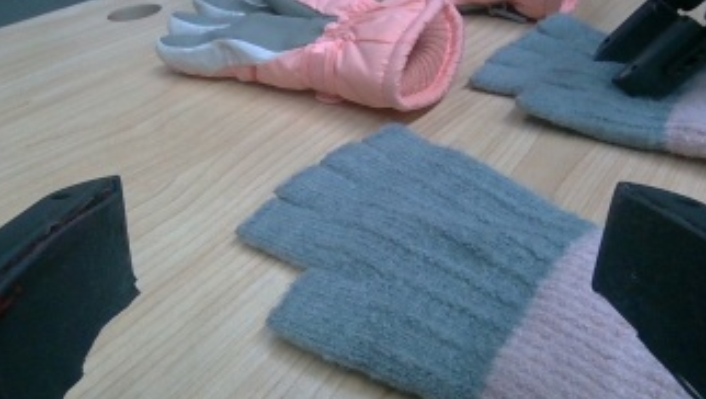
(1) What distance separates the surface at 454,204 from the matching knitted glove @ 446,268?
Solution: around 34 mm
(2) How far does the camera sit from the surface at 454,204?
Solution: around 187 mm
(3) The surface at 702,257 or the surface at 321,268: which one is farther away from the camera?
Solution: the surface at 321,268
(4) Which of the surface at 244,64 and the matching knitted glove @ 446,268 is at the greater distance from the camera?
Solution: the surface at 244,64
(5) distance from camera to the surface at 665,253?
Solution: around 79 mm
